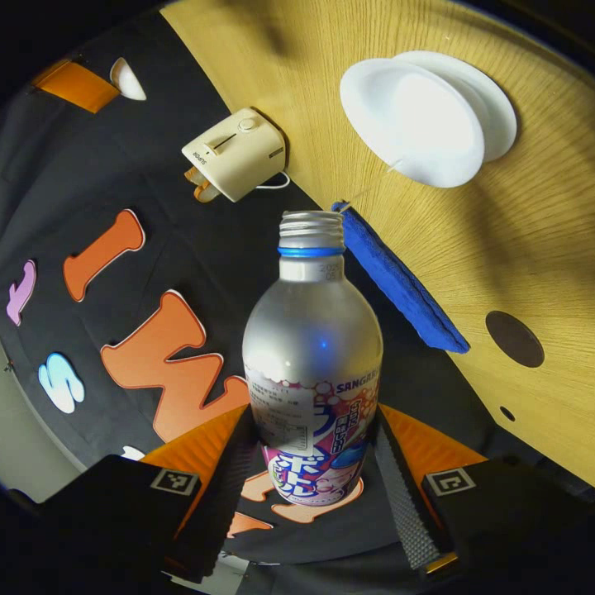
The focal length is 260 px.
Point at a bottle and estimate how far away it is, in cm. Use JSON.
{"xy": [311, 333], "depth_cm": 9.4}
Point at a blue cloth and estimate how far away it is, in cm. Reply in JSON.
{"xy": [396, 279], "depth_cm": 45.0}
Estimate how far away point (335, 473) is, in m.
0.106
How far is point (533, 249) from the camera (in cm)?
14.0
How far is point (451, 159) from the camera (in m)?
0.091
